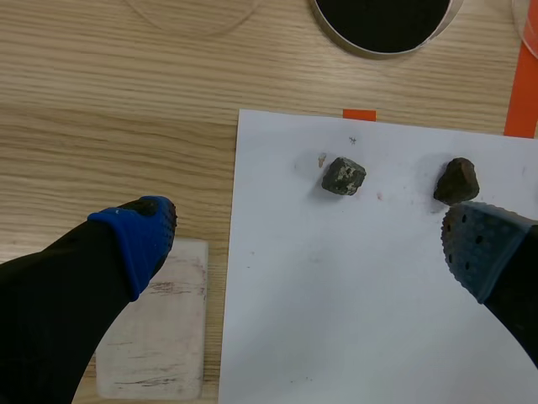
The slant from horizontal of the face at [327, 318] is 1 degree.
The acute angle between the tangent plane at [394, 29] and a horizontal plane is 6 degrees.
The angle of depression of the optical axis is 81 degrees.
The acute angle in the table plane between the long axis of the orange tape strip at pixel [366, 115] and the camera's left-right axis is 1 degree.
